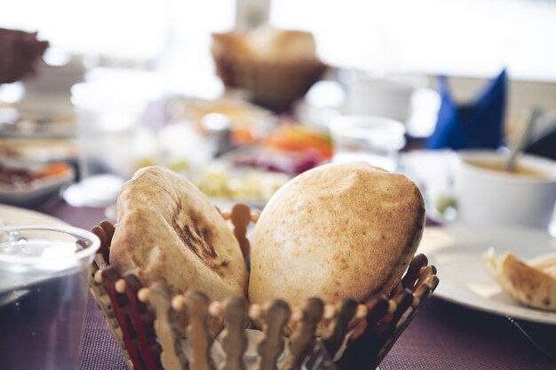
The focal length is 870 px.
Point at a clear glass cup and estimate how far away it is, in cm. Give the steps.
Position in the image: (112, 136)
Edges: (91, 205), (128, 76)
Span in pixels = √((128 − 91)² + (205 − 76)²) = 134 px
Real span ≈ 14.3 cm
Depth = focal length × real span ÷ span in pixels = 870 × 14.3 ÷ 134 = 92.8 cm
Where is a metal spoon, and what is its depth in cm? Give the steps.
Position in the image: (523, 137)
Edges: (505, 170), (538, 107)
Span in pixels = √((538 − 505)² + (170 − 107)²) = 71 px
Real span ≈ 6.8 cm
Depth = focal length × real span ÷ span in pixels = 870 × 6.8 ÷ 71 = 83.3 cm
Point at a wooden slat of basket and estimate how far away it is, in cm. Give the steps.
Position in the image: (339, 326)
Edges: (328, 351), (351, 299)
Span in pixels = √((351 − 328)² + (351 − 299)²) = 57 px
Real span ≈ 3.4 cm
Depth = focal length × real span ÷ span in pixels = 870 × 3.4 ÷ 57 = 51.9 cm
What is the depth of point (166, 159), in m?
0.979
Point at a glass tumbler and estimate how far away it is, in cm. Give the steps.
Position in the image: (368, 139)
Edges: (330, 133), (403, 145)
Span in pixels = √((403 − 330)² + (145 − 133)²) = 74 px
Real span ≈ 8.1 cm
Depth = focal length × real span ÷ span in pixels = 870 × 8.1 ÷ 74 = 95.2 cm
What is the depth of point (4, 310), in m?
0.510
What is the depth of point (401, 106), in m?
1.232
